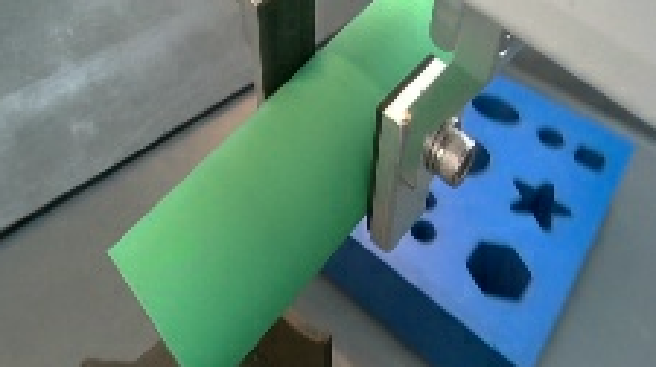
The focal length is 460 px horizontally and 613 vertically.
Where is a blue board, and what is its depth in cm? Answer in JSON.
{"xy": [497, 327], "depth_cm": 28.4}
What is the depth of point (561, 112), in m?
0.41
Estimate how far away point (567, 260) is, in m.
0.31
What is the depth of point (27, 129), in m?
0.41
